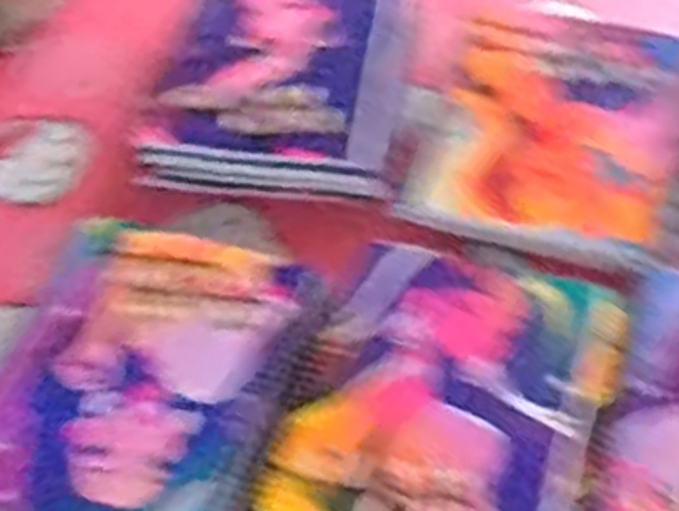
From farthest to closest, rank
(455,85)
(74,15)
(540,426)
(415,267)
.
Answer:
(74,15) > (455,85) > (415,267) > (540,426)

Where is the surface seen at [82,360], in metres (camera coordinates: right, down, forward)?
(-0.144, 0.059, 0.655)

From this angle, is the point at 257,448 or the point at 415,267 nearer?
the point at 257,448

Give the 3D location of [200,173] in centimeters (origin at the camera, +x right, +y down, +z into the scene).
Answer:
(-9.0, -5.3, 75.8)

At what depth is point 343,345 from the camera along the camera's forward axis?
0.661 m

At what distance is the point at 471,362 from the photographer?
0.648 meters

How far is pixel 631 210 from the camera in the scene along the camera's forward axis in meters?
0.714

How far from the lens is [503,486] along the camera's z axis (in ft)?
1.964

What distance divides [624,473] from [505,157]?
23.0 centimetres

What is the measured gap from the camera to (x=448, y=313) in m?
0.671

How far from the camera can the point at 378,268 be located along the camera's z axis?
696mm

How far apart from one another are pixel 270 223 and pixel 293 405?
0.450 ft

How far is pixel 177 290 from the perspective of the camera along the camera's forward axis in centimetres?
68.6

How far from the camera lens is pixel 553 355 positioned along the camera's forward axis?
64.6cm

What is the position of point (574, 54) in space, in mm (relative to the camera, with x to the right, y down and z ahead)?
(161, -138, 797)

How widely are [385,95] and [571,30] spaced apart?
0.481ft

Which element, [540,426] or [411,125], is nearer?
[540,426]

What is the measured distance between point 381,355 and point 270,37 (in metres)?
0.293

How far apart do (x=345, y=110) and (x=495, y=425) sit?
258mm

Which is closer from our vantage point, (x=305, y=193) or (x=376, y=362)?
(x=376, y=362)

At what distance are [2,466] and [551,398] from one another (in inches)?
11.74

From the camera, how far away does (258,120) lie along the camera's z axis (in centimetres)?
77.1

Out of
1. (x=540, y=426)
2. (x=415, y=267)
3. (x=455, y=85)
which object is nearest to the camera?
(x=540, y=426)
